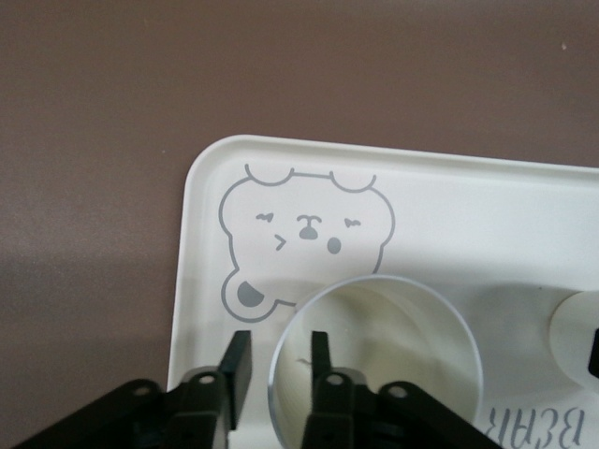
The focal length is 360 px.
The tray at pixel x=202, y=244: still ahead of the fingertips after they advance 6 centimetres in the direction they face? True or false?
false

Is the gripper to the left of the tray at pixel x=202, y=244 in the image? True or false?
false

